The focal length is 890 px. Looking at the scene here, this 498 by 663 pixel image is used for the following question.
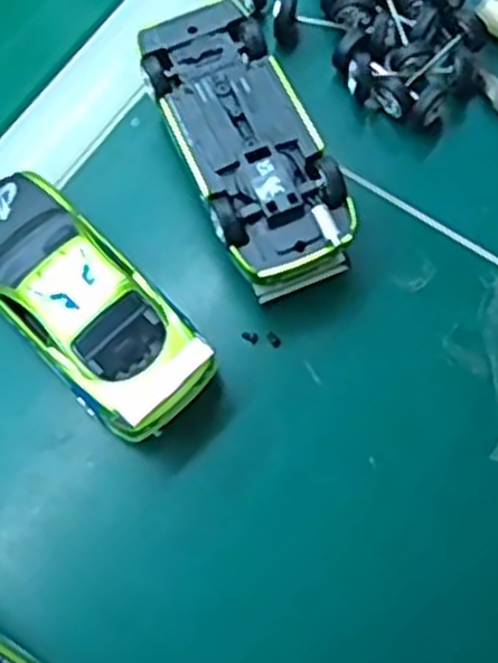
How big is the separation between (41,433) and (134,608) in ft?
0.26

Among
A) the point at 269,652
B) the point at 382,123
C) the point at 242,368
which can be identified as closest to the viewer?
the point at 269,652

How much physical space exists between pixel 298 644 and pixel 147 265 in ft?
0.56

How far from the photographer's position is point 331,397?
0.36 metres

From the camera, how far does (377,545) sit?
345 millimetres

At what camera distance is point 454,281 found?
0.38m

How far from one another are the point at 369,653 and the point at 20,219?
0.721ft

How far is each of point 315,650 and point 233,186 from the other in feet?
0.60

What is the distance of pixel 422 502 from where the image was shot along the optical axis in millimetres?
348

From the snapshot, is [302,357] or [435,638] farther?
[302,357]

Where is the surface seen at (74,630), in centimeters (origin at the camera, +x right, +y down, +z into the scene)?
(-6.7, 11.4, 33.4)

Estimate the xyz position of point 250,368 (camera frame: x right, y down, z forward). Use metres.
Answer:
(0.000, 0.016, 0.368)

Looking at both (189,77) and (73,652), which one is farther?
(189,77)

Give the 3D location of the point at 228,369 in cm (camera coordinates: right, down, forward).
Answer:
(-0.9, 1.6, 36.9)

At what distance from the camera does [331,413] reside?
36.0 cm

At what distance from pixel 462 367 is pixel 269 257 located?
0.299 feet

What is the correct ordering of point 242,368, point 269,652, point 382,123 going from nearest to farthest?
point 269,652, point 242,368, point 382,123

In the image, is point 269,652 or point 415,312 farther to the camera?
point 415,312

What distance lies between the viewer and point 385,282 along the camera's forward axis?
37.9cm

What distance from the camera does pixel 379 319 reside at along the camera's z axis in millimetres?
373

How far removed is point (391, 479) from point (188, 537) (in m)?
0.08

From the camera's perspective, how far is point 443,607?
336 mm

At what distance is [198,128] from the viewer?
36.6 centimetres
